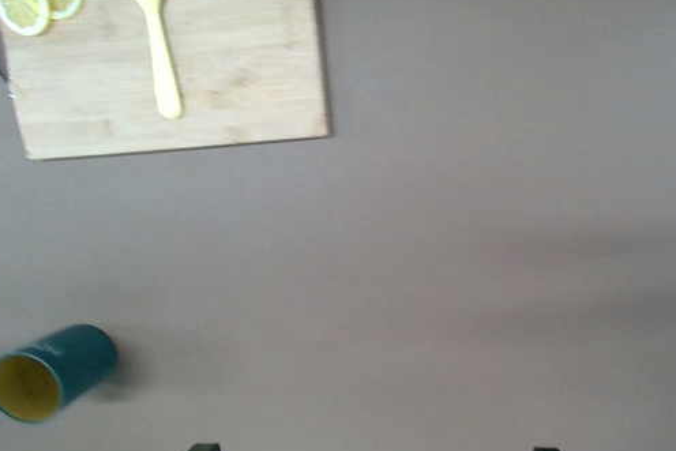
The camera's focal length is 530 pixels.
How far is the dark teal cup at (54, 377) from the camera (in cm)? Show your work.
True size ≈ 7.5 cm
Endpoints: (36, 341), (67, 403)
Size in pixels = sqrt((67 - 36)^2 + (403 - 341)^2) = 69 px
Distance from the camera = focal length * true size / size in pixels = 530 * 7.5 / 69 = 57.6 cm
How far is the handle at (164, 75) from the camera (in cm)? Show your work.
True size ≈ 10.2 cm
Endpoints: (154, 13), (171, 117)
Size in pixels = sqrt((171 - 154)^2 + (117 - 13)^2) = 105 px
Distance from the camera = focal length * true size / size in pixels = 530 * 10.2 / 105 = 51.5 cm
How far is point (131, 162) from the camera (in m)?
0.58
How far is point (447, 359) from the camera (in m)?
0.61
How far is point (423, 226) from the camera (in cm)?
57.4
